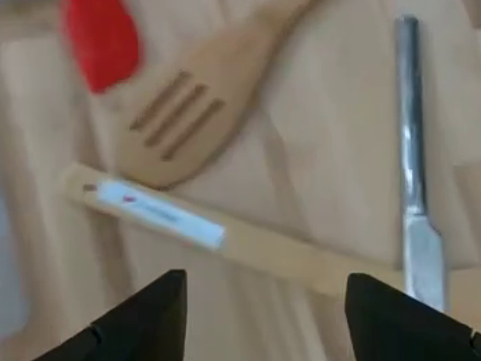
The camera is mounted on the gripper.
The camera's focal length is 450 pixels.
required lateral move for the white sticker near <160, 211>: left
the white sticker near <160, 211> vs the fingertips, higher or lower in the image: higher
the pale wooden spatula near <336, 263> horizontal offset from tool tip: 4.8 cm right
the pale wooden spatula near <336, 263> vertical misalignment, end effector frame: 4.9 cm down
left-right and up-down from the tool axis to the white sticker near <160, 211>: 4.9 cm left, 2.4 cm down
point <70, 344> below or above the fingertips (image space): below
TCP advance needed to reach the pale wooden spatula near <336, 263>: 12.5 cm
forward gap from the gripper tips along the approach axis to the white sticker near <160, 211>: 13.9 cm
